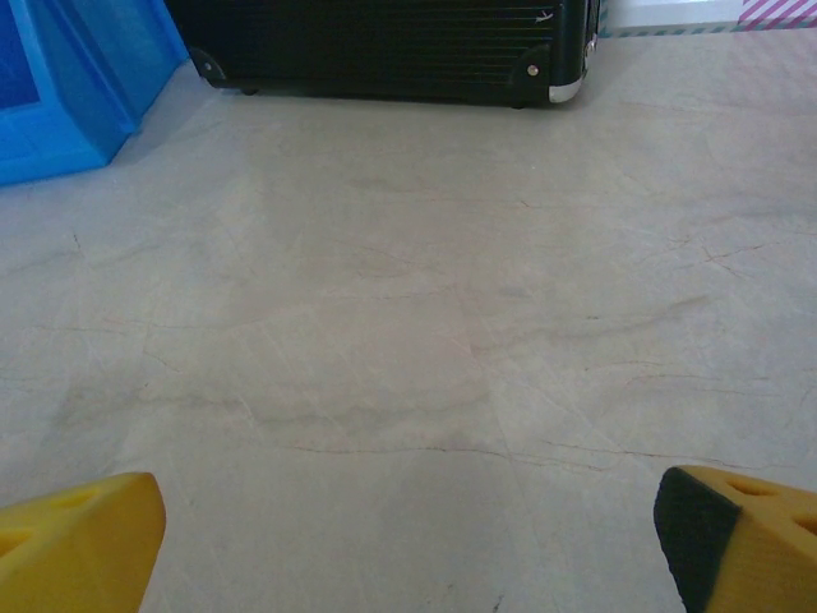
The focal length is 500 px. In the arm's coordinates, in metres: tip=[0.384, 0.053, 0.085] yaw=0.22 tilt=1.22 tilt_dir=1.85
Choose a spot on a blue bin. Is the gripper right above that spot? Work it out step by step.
Blue bin: at (72, 101)
Where the gripper would land: (449, 599)
Error right in the image ≈ -0.229 m
Error up in the image ≈ 0.291 m
Image right, in the arm's axes = (cos(yaw), sin(yaw)) = (cos(0.22), sin(0.22)) = (0.976, 0.218)
Image up, in the arm's axes = (-sin(yaw), cos(yaw)) = (-0.218, 0.976)
Move = error right * image right + error up * image up = -0.229 * (0.976, 0.218) + 0.291 * (-0.218, 0.976) = (-0.287, 0.234) m
New position = tip + move = (0.384, 0.053) + (-0.287, 0.234) = (0.097, 0.287) m
Distance to move = sqrt((-0.287)^2 + 0.234^2) = 0.370 m
Lined up (within 0.02 m)? 0.370 >= 0.02, so no
